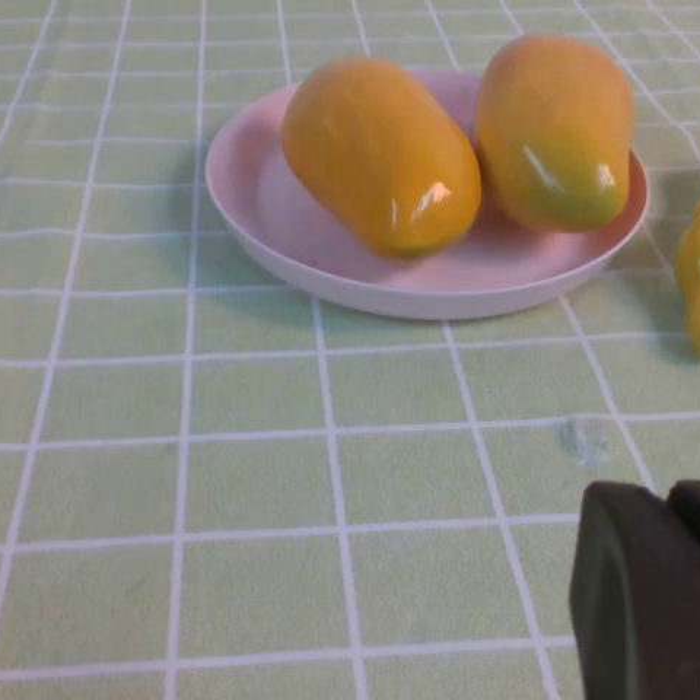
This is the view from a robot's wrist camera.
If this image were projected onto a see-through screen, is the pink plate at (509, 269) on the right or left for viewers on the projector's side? right
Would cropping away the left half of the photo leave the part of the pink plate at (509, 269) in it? yes
